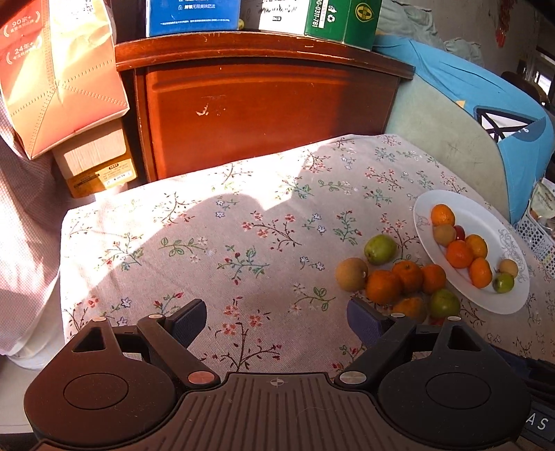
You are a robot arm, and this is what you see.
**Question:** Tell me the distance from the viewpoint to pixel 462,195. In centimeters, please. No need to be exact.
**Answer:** 32 cm

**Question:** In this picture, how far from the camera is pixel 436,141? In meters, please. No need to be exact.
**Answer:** 0.40 m

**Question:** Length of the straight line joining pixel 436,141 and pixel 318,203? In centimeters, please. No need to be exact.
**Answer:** 31 cm

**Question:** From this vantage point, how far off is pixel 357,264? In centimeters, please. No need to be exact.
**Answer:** 20 cm

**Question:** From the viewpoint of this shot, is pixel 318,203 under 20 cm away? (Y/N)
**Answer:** N

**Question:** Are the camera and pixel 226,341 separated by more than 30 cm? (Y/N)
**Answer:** N

